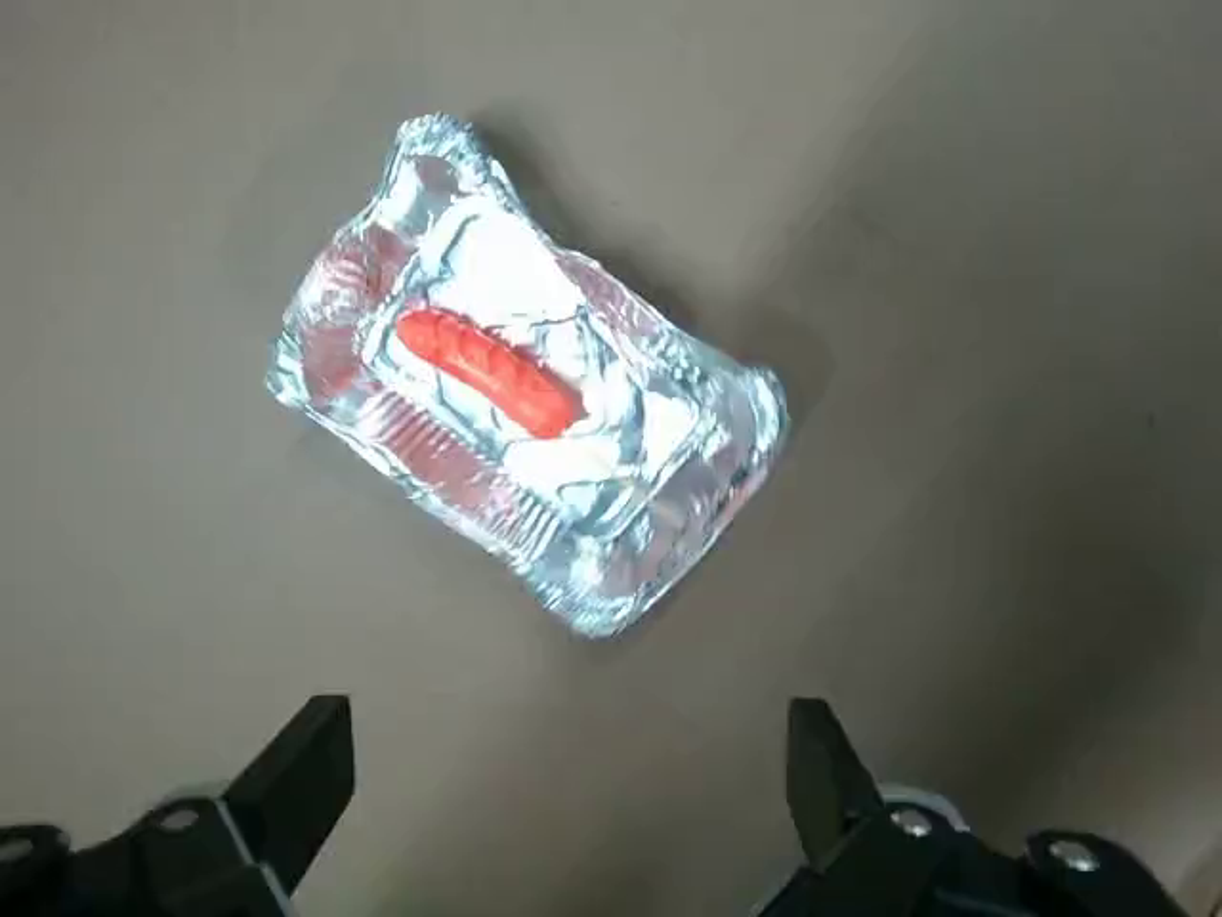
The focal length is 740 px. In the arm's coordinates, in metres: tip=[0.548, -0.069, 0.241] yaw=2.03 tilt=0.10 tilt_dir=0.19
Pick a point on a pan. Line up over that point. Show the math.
Pan: pixel (631, 507)
Where the gripper would land: (617, 466)
Gap right in the image ≈ 0.007 m
Gap up in the image ≈ -0.021 m
Image right, in the arm's axes = (cos(yaw), sin(yaw)) = (cos(2.03), sin(2.03)) = (-0.443, 0.896)
Image up, in the arm's axes = (-sin(yaw), cos(yaw)) = (-0.896, -0.443)
Move = gap right × image right + gap up × image up = 0.007 × (-0.443, 0.896) + (-0.021) × (-0.896, -0.443) = (0.016, 0.016) m
Target = tip + move = (0.548, -0.069) + (0.016, 0.016) = (0.564, -0.053) m
Distance to move = √(0.016² + 0.016²) = 0.023 m
Lined up already (within 0.02 m)? 0.023 ≥ 0.02, so no
